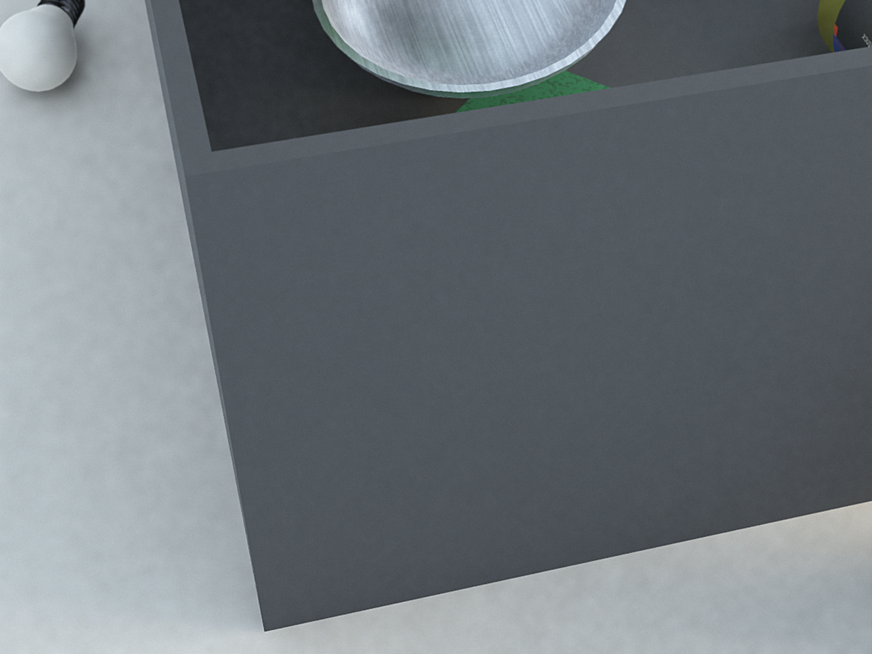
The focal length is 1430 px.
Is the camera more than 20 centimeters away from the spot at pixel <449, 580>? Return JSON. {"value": true}
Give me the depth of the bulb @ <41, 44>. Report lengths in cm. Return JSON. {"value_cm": 54.9}
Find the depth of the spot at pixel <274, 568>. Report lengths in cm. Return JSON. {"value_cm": 38.2}
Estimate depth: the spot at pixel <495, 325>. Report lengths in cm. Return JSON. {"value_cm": 33.3}
